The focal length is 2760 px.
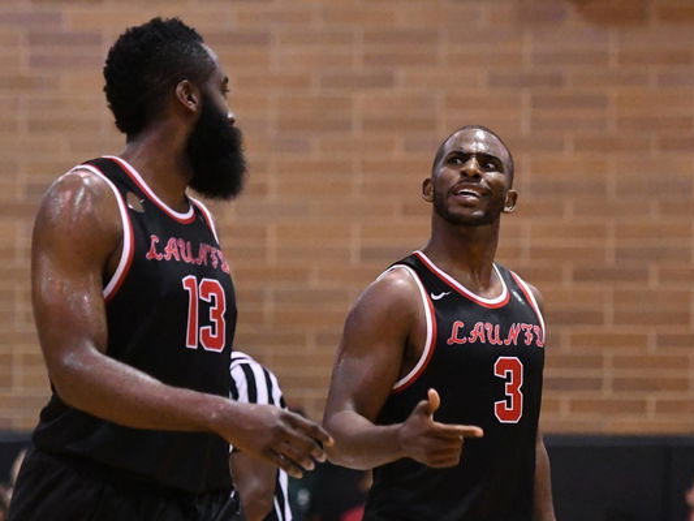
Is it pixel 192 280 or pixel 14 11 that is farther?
pixel 14 11

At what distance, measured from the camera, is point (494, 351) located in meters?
8.03

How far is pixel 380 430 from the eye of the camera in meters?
7.07

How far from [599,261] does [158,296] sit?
26.4 ft

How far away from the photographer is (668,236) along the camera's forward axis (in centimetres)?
1424

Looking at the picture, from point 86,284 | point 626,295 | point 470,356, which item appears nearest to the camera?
point 86,284

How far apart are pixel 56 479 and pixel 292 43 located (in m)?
8.23

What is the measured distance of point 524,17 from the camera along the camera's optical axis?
14.3 m

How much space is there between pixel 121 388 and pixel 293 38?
28.8ft

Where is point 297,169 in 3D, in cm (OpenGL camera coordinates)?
(-26, 47, -1437)

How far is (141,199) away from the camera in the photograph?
6518mm

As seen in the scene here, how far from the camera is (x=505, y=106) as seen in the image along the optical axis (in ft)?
46.8

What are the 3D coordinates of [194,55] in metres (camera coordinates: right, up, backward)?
(-0.38, 0.51, -6.81)

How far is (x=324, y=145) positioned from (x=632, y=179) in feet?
5.26

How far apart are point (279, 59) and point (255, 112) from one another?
306 millimetres

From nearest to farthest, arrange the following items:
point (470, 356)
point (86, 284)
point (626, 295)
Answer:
point (86, 284)
point (470, 356)
point (626, 295)

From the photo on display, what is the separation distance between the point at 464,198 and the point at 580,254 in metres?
6.07

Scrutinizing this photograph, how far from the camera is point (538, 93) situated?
14277 millimetres

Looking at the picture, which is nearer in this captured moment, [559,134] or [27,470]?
[27,470]

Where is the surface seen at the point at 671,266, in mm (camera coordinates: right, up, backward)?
(1674, -30, -14240)

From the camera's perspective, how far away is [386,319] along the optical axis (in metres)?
7.84

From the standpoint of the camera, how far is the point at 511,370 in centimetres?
806
